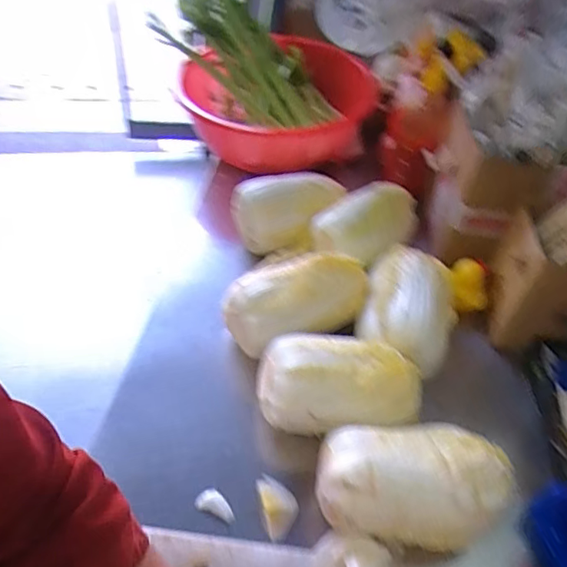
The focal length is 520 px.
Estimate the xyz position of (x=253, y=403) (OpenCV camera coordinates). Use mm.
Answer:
(-34, 140, 605)

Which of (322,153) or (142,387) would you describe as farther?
(322,153)

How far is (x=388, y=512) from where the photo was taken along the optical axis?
45.4cm

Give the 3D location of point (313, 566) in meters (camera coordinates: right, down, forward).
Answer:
(0.026, 0.246, 0.452)

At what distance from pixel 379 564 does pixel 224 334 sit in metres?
0.33

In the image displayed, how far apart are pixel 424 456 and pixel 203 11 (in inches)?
35.52

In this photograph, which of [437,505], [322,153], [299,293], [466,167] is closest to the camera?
[437,505]

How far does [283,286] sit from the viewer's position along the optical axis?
59.9 cm

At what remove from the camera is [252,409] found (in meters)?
0.60

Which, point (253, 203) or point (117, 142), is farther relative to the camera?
point (117, 142)

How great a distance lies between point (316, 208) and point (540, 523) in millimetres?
452

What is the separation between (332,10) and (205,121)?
31.0cm

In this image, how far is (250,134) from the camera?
32.55 inches

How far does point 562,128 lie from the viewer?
64.1 centimetres

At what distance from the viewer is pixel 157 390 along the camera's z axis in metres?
0.60

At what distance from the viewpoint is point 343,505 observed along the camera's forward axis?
454 millimetres

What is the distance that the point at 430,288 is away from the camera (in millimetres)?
616

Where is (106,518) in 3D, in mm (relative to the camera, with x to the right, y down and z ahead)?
(-115, 152, 337)

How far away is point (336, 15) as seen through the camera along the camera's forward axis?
923 millimetres

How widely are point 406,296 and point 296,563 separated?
30.2cm

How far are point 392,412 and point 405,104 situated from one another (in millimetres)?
548

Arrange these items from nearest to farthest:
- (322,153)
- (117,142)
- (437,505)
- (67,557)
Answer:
1. (67,557)
2. (437,505)
3. (322,153)
4. (117,142)
